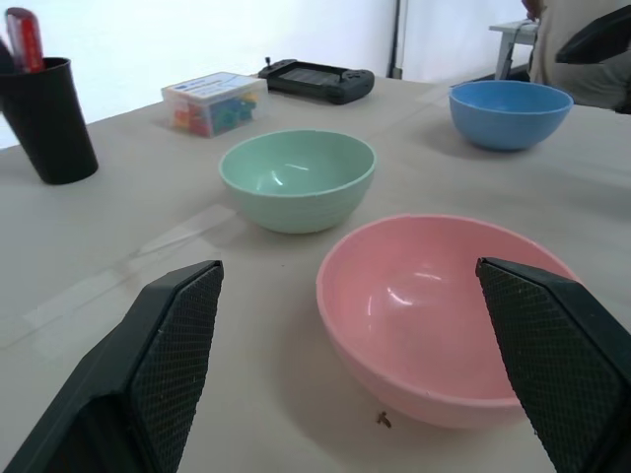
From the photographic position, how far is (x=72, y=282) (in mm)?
317

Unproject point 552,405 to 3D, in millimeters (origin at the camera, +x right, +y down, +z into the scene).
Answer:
(44, 31, 71)

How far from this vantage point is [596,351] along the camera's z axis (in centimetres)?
6.1

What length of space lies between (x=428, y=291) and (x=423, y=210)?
121 mm

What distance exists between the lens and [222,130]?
1.888ft

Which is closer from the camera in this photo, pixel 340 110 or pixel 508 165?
pixel 508 165

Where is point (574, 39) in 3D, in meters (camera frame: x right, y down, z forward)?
(0.192, -0.146, 0.283)

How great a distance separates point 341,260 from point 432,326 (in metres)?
0.07

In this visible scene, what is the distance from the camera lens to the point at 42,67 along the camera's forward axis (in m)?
0.42

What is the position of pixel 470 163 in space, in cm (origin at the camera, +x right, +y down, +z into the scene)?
(18.3, -8.7, 45.5)

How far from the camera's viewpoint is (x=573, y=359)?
66 mm

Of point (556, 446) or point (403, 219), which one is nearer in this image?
point (556, 446)

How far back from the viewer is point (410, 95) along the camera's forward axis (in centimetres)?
69.6

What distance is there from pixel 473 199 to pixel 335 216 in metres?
0.15

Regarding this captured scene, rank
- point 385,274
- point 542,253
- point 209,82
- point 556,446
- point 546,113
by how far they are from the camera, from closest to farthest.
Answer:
1. point 556,446
2. point 542,253
3. point 385,274
4. point 546,113
5. point 209,82

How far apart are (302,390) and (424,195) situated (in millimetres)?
247

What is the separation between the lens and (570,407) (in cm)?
6.7

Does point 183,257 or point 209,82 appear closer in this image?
point 183,257

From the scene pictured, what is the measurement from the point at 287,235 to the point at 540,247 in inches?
7.85

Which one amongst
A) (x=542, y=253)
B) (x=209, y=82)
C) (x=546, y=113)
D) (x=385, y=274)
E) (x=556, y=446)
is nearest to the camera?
(x=556, y=446)

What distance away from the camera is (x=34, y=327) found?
27.7 centimetres

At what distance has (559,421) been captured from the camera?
0.228 feet
